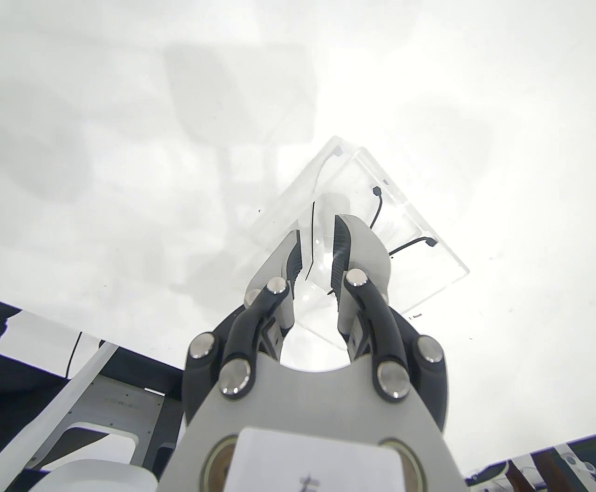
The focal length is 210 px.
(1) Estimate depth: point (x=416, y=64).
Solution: 102 millimetres
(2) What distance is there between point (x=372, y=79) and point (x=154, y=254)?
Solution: 174 millimetres
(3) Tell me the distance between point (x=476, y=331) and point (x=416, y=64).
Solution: 241 millimetres
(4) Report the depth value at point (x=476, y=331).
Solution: 210 millimetres
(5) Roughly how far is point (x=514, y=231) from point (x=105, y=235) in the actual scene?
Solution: 285 millimetres
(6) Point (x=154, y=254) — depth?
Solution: 146 millimetres
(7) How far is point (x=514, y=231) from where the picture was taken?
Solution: 153 millimetres
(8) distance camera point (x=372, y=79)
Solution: 104 millimetres
